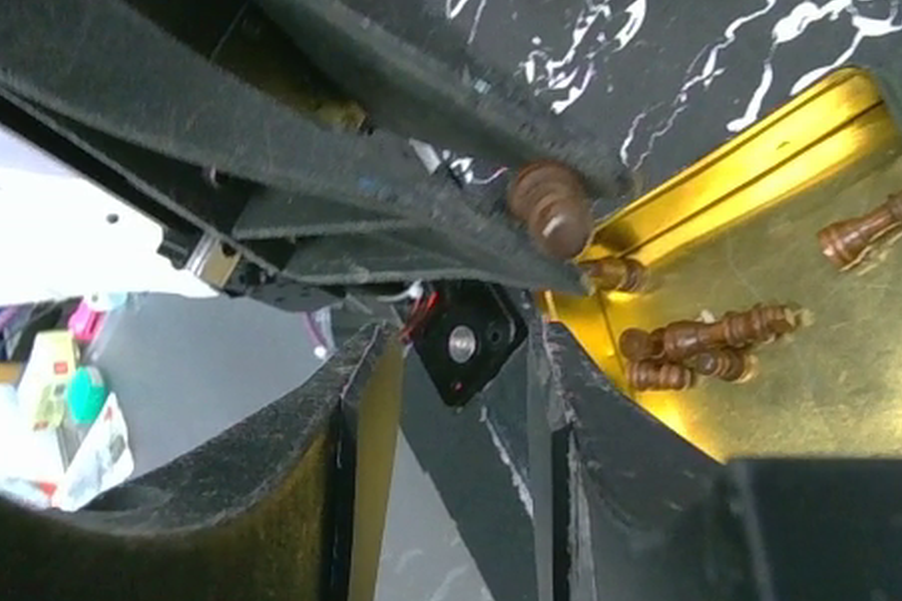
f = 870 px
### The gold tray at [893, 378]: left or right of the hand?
right

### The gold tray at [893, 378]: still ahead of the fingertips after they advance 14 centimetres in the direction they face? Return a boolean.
False

